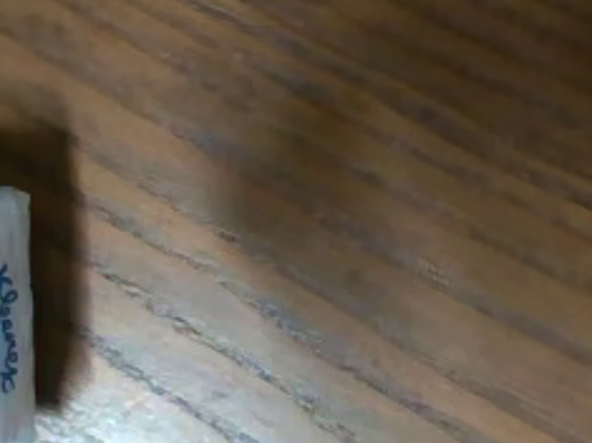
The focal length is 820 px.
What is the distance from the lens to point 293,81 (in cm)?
16.1

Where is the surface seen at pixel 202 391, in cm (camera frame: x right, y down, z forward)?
(-1.9, 3.5, 16.7)

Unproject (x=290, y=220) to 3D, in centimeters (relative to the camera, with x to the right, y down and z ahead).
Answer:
(-0.1, 0.0, 16.3)

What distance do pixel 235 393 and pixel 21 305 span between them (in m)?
0.047

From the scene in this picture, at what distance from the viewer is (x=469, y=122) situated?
0.519ft

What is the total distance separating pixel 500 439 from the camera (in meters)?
0.161

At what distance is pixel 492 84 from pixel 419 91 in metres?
0.013

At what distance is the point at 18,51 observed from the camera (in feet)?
0.549

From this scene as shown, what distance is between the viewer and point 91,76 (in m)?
0.166

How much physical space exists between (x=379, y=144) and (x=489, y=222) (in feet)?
0.085

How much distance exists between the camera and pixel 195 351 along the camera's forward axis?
0.547ft

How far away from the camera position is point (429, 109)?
159mm

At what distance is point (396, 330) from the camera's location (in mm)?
162

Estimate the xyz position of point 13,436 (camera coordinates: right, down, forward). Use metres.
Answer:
(-0.055, 0.042, 0.154)

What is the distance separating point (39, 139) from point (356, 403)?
8.5cm

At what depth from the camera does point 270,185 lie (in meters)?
0.163

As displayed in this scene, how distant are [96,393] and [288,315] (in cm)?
4.5

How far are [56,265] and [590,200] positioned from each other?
107 millimetres
